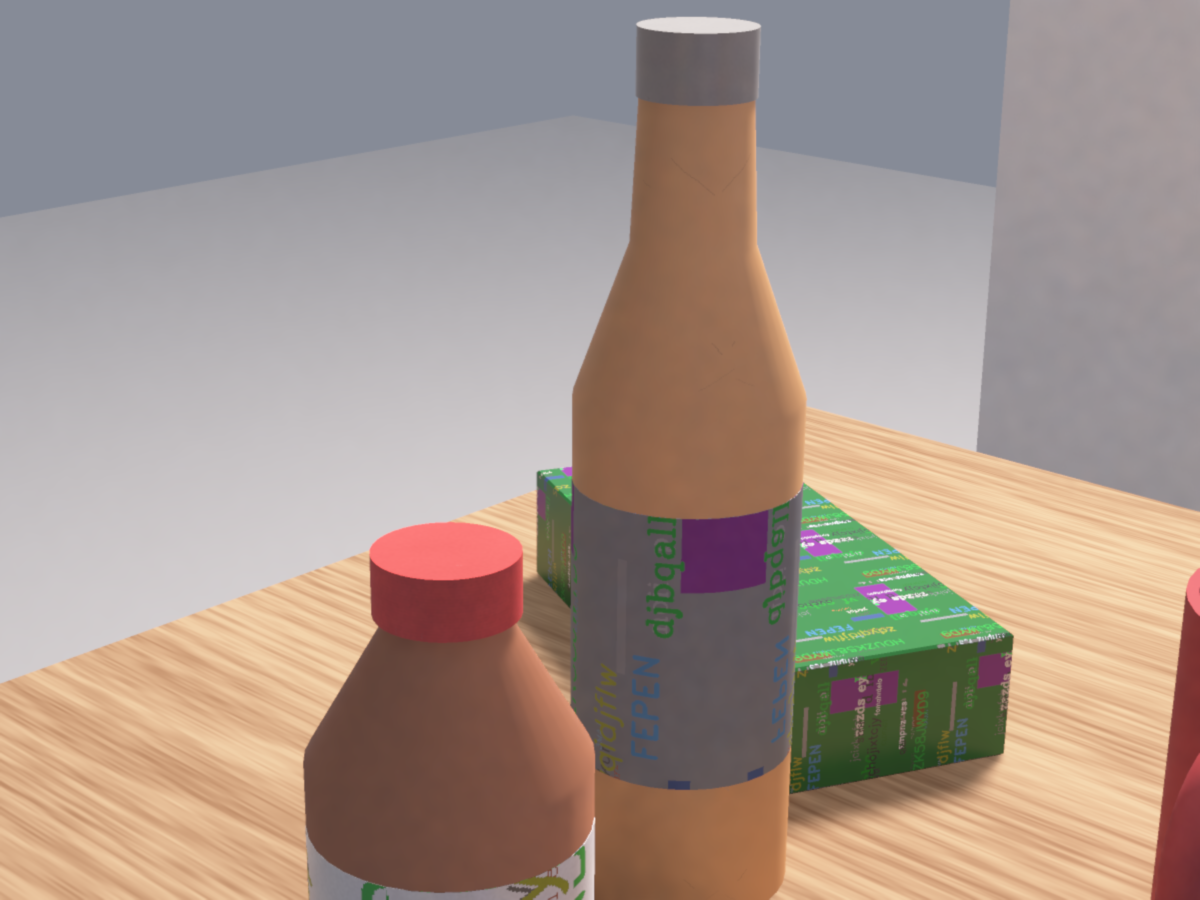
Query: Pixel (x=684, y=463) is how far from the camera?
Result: That's 49.1 centimetres.
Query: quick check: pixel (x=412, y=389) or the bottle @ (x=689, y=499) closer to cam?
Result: The bottle @ (x=689, y=499), by the look of it.
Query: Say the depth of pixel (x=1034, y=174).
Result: About 106.6 centimetres from the camera.
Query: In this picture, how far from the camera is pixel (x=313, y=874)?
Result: It's roughly 40.4 centimetres from the lens.
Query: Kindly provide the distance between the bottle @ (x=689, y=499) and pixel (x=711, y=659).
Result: About 4.4 centimetres.
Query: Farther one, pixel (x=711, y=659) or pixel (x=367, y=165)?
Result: Pixel (x=367, y=165), by depth.
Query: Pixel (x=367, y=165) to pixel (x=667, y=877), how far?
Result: It's about 552.1 centimetres.
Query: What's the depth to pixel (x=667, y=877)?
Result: Close to 52.9 centimetres.
